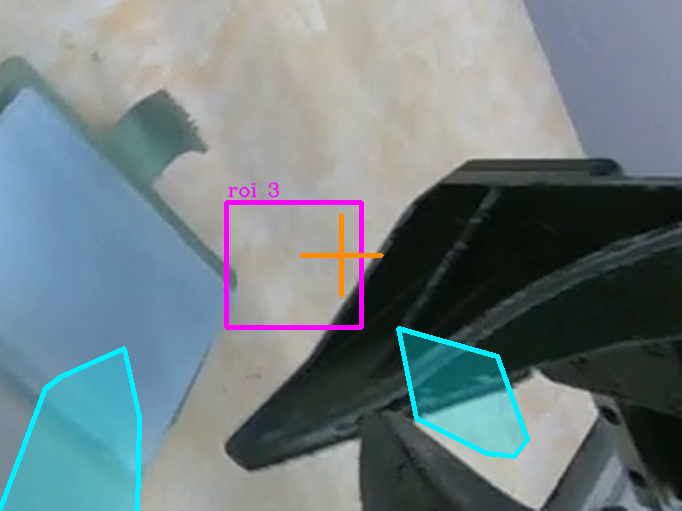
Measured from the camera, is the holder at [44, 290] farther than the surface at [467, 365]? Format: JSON {"value": true}
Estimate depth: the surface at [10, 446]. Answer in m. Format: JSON {"value_m": 0.258}
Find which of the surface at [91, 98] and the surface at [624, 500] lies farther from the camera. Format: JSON {"value": "surface at [624, 500]"}
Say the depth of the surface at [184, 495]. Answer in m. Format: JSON {"value_m": 0.321}
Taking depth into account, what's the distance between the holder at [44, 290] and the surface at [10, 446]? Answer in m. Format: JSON {"value_m": 0.047}
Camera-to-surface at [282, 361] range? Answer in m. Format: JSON {"value_m": 0.374}
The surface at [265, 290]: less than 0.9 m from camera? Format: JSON {"value": true}
